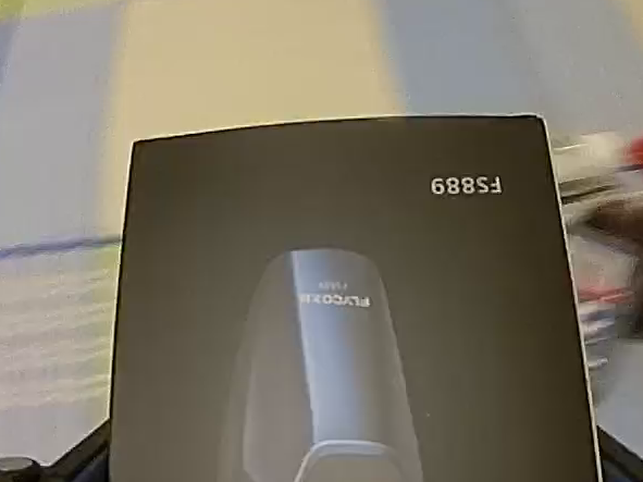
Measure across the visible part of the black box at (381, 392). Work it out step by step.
Actual size ≈ 7.5 cm
Endpoints: (112, 395), (587, 390)
Size in pixels = √((587 − 112)² + (395 − 390)²) = 475 px
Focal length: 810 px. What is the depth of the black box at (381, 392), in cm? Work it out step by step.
Depth = focal length × actual size / size in pixels = 810 × 7.5 / 475 = 12.8 cm
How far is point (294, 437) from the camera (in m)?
0.118
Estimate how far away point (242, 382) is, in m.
0.124
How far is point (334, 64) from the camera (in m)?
0.418
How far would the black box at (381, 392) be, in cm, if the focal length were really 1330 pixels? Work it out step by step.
Depth = focal length × actual size / size in pixels = 1330 × 7.5 / 475 = 21.0 cm
